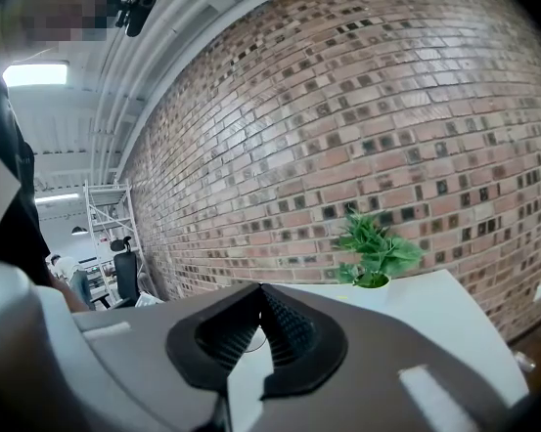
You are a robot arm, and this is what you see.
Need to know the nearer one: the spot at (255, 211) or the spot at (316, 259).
the spot at (316, 259)
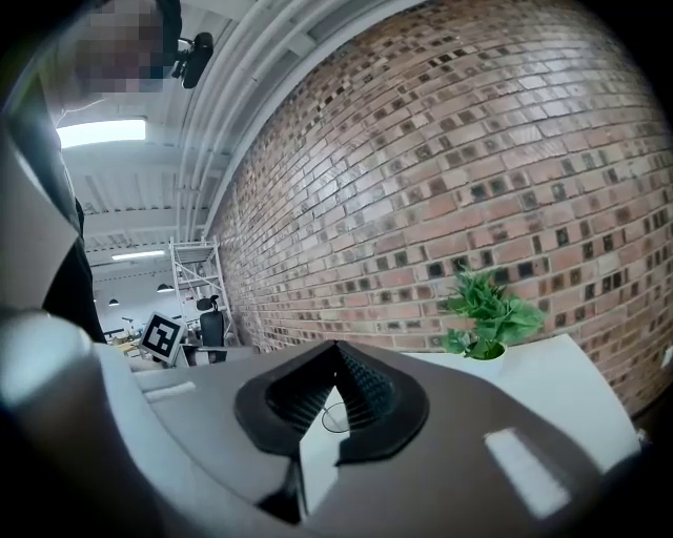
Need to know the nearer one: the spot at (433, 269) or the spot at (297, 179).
the spot at (433, 269)
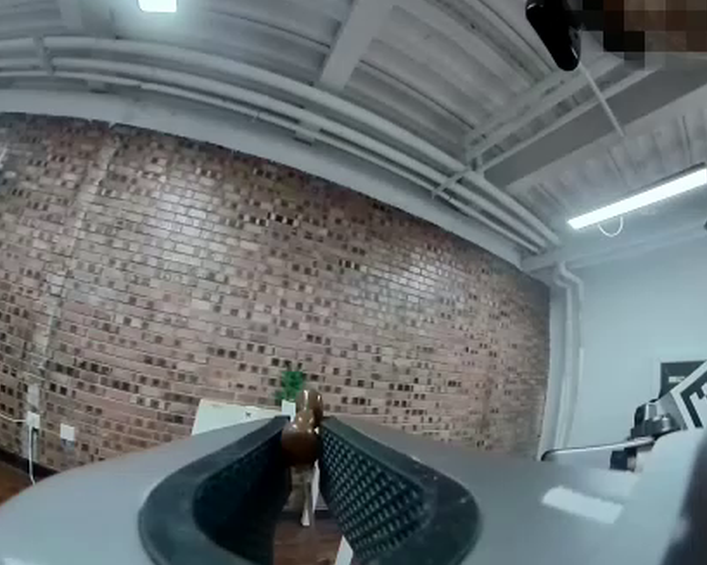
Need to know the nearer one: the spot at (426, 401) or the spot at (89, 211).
the spot at (89, 211)
